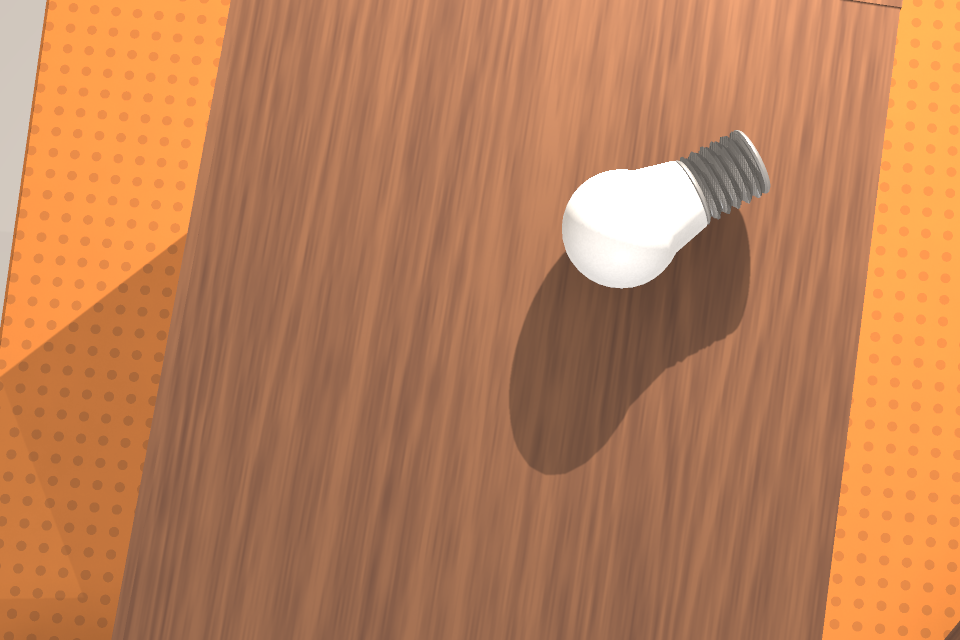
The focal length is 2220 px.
Question: Is the bulb at (657, 210) at less than 40 centimeters from the camera?
(A) Yes
(B) No
Answer: B

Question: i need the depth for the spot at (681, 171)
(A) 113 centimeters
(B) 77 centimeters
Answer: B

Question: Can you tell if the spot at (35, 108) is more than 200 centimeters away from the camera?
(A) No
(B) Yes
Answer: A

Question: Report the depth value at the spot at (363, 596).
(A) 37 centimeters
(B) 18 centimeters
(C) 77 centimeters
Answer: C

